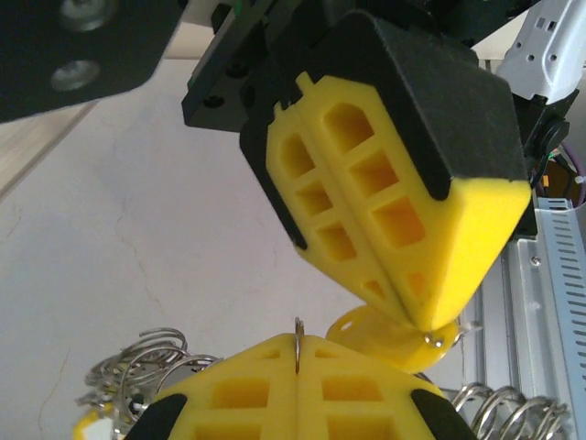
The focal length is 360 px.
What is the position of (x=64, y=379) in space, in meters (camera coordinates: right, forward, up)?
(-0.250, 0.389, -0.175)

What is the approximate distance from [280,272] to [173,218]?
0.612 feet

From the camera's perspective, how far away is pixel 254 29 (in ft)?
0.291

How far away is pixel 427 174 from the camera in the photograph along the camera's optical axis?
68 mm

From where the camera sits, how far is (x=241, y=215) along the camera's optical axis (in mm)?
505

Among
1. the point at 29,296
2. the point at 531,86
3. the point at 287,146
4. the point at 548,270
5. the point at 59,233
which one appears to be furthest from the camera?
the point at 59,233

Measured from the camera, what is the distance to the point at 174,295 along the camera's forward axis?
43.9 cm

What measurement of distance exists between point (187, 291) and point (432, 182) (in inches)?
16.33

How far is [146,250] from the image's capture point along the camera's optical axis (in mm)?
487

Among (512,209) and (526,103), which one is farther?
(526,103)

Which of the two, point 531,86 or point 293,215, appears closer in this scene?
point 293,215

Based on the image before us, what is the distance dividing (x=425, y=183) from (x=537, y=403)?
0.355 meters

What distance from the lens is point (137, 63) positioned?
0.245 feet

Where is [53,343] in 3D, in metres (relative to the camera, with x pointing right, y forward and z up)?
(-0.282, 0.418, -0.145)

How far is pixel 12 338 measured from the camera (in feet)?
1.409

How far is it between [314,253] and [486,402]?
298 mm

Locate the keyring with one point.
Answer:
[298, 330]

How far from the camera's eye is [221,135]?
2.044 ft
